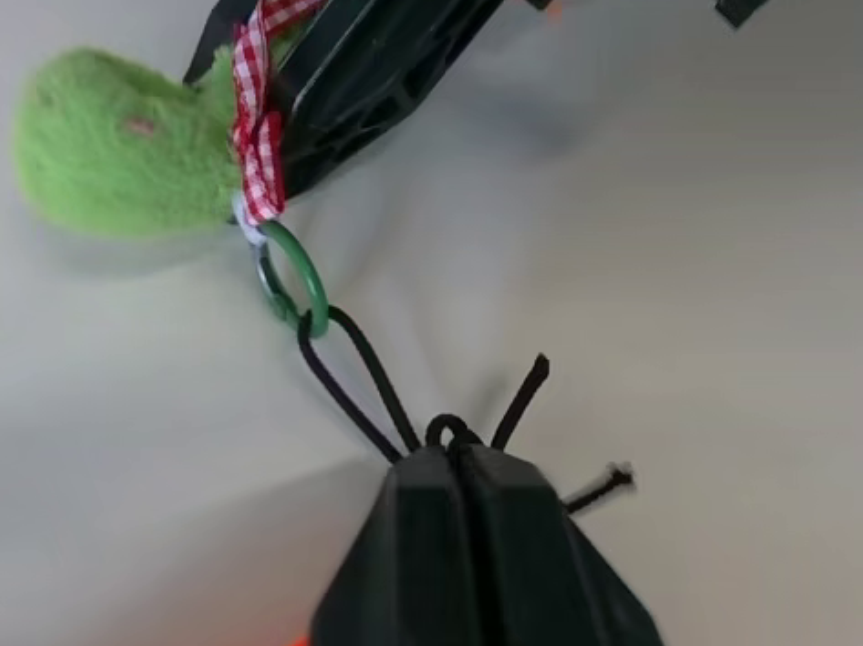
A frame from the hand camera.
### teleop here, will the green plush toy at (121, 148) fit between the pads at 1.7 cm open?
No

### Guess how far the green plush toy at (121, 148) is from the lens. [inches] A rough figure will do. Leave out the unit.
4

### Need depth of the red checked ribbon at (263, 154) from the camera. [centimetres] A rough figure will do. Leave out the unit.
12

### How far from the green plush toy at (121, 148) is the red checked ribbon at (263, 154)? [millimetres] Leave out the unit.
22

